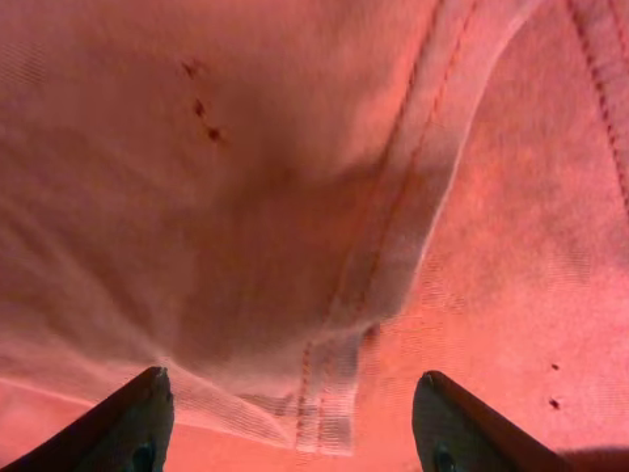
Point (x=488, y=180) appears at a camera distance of 10.1 cm.
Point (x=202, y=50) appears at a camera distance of 9.2 cm.
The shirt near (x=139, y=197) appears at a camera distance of 10.3 cm.
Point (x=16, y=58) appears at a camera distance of 9.4 cm.
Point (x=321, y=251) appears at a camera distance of 10.4 cm.
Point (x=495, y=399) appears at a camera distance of 11.9 cm.
